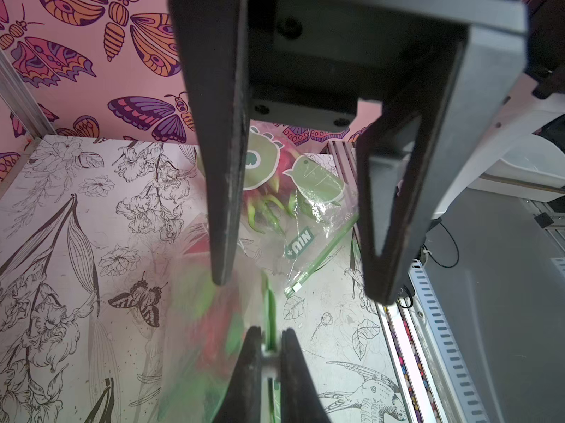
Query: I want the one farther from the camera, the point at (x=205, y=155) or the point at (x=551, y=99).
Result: point at (x=551, y=99)
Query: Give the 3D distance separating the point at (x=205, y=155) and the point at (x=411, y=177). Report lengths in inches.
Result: 2.6
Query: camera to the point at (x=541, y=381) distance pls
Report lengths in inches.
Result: 17.2
